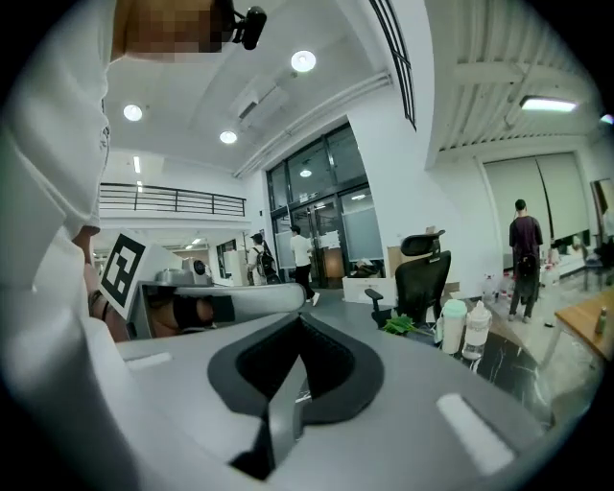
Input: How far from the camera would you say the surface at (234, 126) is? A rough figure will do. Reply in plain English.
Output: 3.7 meters.
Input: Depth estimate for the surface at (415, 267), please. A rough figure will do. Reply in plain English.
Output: 0.8 meters.
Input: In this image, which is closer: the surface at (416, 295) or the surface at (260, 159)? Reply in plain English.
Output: The surface at (416, 295) is nearer the lens.
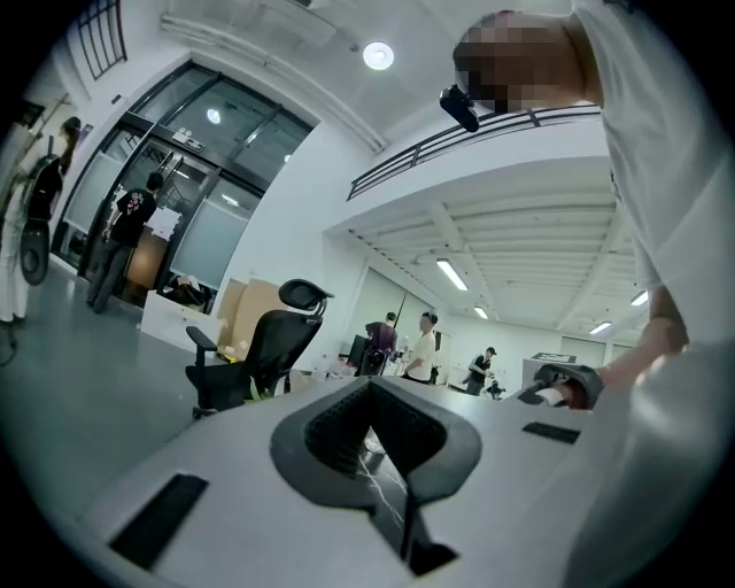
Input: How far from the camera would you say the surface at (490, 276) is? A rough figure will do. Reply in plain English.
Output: 3.0 meters.
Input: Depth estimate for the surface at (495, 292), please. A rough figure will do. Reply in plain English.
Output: 3.6 meters.
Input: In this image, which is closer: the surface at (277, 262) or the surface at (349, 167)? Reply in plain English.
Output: The surface at (277, 262) is nearer the lens.
